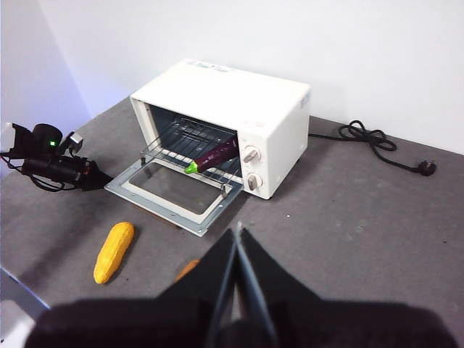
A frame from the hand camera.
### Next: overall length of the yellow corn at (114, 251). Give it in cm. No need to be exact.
around 13 cm

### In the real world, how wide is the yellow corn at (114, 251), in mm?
around 48 mm

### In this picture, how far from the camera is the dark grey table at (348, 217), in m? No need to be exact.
around 0.70 m

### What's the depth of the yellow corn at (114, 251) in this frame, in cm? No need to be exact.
around 65 cm

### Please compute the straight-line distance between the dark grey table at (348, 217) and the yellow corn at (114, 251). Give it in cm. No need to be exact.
around 49 cm

